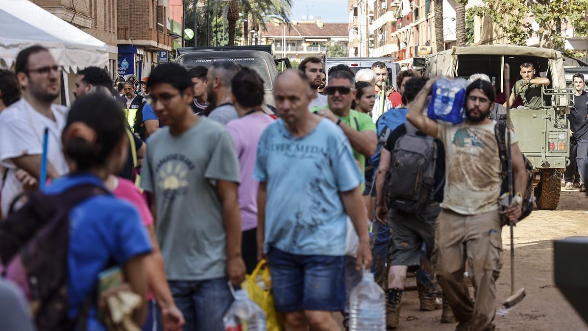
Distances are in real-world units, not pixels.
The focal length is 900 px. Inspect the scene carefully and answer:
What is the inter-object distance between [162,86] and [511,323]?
170 inches

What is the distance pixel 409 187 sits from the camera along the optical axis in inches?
283

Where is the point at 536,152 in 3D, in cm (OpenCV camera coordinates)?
(403, -21, 1498)

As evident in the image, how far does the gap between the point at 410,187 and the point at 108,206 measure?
15.1 feet

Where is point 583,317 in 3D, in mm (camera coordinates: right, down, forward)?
(1438, 753, 4484)

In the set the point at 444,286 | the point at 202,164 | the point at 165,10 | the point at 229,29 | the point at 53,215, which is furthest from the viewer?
the point at 165,10

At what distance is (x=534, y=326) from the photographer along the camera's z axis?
302 inches

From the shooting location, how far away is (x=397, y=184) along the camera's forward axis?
7.23 metres

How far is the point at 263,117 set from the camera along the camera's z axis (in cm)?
574

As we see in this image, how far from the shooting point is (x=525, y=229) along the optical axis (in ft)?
43.9

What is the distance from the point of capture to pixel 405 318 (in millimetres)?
7953

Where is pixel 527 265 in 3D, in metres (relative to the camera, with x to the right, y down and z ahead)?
(2.73, 1.16, 10.55)

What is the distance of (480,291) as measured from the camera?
6.53 meters

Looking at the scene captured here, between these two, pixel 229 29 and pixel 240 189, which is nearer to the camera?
pixel 240 189

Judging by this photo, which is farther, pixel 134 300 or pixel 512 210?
pixel 512 210

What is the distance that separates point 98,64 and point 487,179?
9.58 m

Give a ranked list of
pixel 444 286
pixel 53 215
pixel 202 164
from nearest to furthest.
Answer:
1. pixel 53 215
2. pixel 202 164
3. pixel 444 286

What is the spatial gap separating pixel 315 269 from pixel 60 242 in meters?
2.42

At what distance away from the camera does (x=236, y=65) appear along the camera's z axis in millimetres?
6613

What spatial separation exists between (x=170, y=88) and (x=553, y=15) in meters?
24.1

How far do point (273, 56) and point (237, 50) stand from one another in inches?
39.0

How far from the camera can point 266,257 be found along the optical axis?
5238 mm

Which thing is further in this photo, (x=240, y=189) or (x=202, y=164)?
(x=240, y=189)
